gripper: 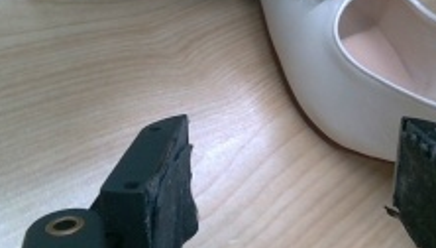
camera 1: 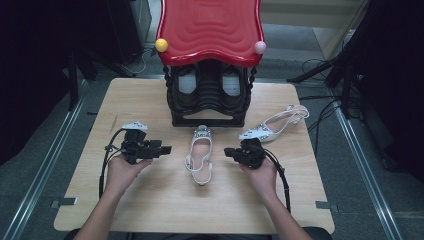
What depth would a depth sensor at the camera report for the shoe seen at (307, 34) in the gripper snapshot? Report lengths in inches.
Approximately 7.4 in.
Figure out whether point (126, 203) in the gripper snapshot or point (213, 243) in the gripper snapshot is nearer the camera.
Pretty sure it's point (126, 203) in the gripper snapshot.
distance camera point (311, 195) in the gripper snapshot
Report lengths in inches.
Depth: 7.3 in.
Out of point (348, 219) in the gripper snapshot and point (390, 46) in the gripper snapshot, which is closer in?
That's point (348, 219) in the gripper snapshot.
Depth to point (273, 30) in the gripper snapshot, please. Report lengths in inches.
8.1 in, roughly.
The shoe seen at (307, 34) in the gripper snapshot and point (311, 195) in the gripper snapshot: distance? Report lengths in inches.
That's roughly 2.8 in.
